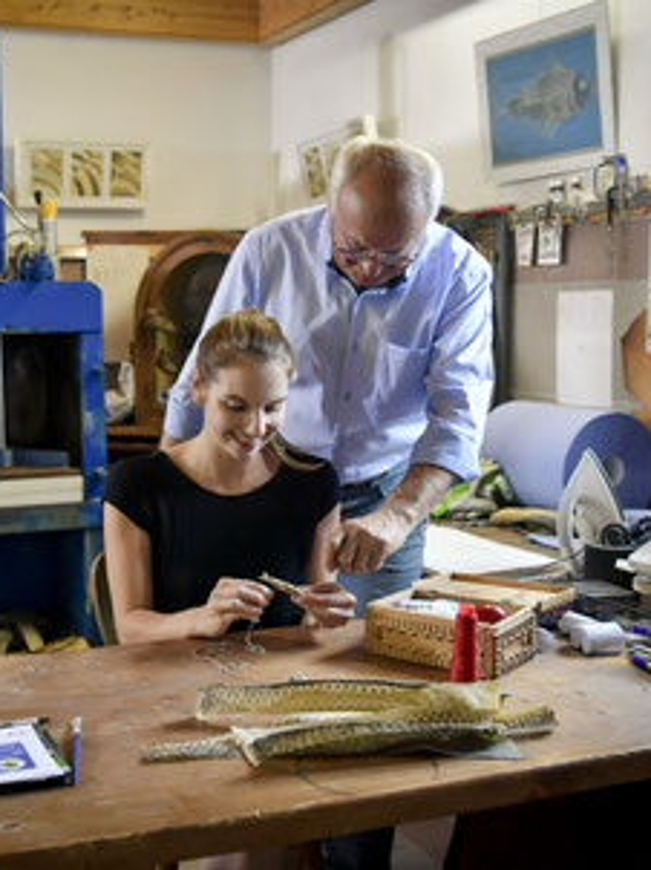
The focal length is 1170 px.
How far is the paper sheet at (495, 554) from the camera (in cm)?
328.7
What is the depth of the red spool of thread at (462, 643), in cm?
178.3
